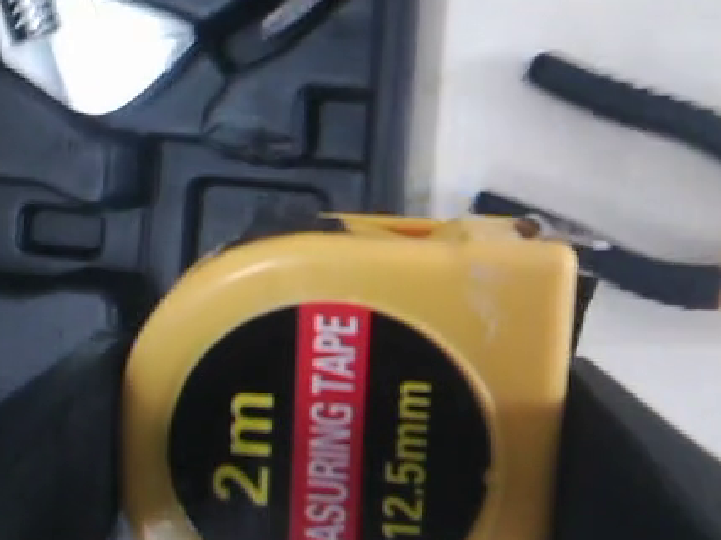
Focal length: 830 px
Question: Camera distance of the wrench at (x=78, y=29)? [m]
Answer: I'd estimate 0.220 m.

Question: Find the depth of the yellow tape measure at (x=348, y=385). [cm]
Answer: Somewhere near 10.5 cm.

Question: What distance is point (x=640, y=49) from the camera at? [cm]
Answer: 23.4 cm or so.

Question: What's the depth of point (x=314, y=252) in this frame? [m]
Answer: Looks like 0.103 m.

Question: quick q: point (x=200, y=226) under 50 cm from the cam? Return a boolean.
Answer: True

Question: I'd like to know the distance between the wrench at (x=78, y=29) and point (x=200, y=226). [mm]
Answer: Approximately 64 mm.

